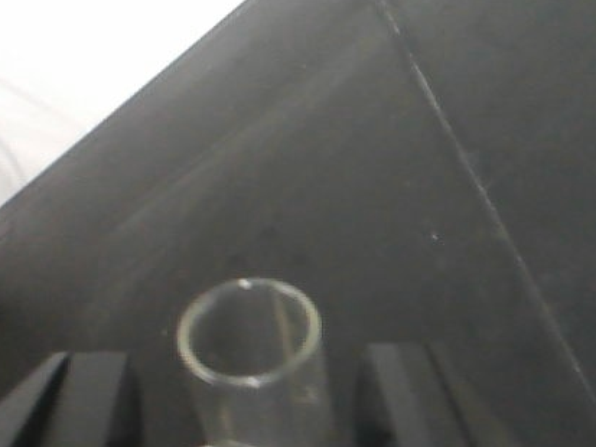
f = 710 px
**Question:** the point at (283,100) or the point at (119,81) nearer to camera
[1] the point at (119,81)
[2] the point at (283,100)
**Answer:** [2] the point at (283,100)

**Question:** Tell me if the point at (445,39) is beyond 95 cm from the camera.
[1] Yes
[2] No
**Answer:** [2] No

**Question:** For the point at (336,93) and the point at (569,42), whose distance to the camera is larger?
[1] the point at (336,93)
[2] the point at (569,42)
**Answer:** [1] the point at (336,93)

**Question:** If I'm looking through this camera, how far away is the point at (159,248)?
[1] 86 cm
[2] 47 cm
[3] 14 cm
[4] 25 cm
**Answer:** [2] 47 cm

